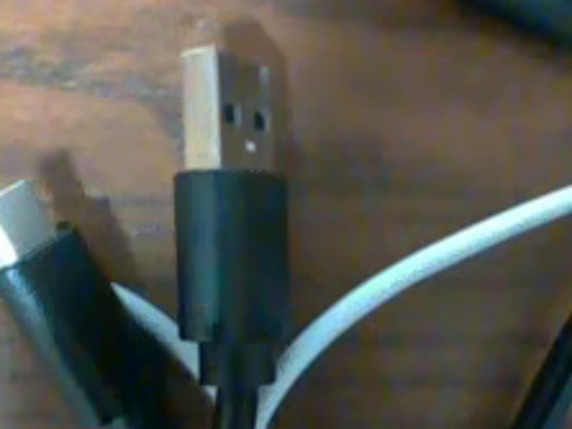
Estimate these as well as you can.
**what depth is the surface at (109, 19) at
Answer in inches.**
4.1 inches

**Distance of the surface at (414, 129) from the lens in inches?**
4.1 inches

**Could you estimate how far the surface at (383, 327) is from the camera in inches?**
4.0 inches

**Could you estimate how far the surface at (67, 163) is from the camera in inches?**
4.0 inches

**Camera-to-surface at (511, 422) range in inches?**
3.9 inches

